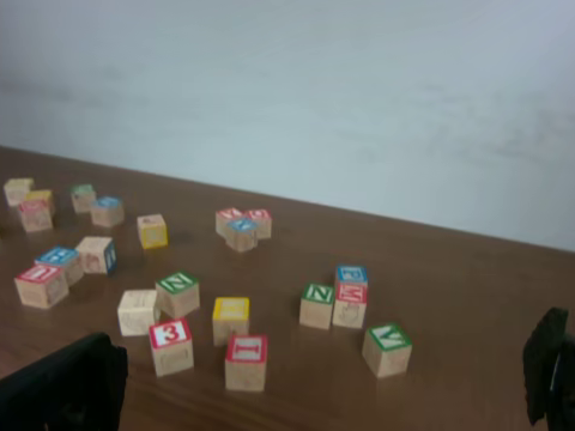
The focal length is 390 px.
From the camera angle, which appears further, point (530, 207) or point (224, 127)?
point (224, 127)

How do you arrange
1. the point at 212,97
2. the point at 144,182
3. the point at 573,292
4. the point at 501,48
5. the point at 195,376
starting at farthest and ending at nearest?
1. the point at 144,182
2. the point at 212,97
3. the point at 501,48
4. the point at 573,292
5. the point at 195,376

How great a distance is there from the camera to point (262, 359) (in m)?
0.303

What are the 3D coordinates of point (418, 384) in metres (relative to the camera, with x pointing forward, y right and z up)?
(0.323, 0.111, -0.143)

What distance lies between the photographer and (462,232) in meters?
0.586

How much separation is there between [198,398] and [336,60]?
18.41 inches

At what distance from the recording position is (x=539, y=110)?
500mm

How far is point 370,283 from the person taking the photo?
0.455 meters

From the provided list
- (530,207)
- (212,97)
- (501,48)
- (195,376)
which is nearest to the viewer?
(195,376)

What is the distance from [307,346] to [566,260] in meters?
0.414

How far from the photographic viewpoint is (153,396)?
303 mm

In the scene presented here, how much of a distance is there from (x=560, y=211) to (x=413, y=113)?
0.833 ft

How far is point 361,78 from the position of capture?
0.557 m

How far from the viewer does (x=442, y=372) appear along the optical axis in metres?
0.336

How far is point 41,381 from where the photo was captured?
68 mm

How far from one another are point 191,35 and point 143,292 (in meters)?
0.430

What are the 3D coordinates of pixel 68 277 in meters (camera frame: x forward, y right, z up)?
(0.416, -0.229, -0.065)

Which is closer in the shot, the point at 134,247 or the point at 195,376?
the point at 195,376

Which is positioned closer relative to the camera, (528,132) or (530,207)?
(528,132)

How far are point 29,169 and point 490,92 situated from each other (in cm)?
77.7

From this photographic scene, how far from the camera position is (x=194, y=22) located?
0.602 metres

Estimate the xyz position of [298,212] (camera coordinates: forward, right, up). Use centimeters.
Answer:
(62.1, 1.9, 0.5)

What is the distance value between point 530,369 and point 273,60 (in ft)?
1.873
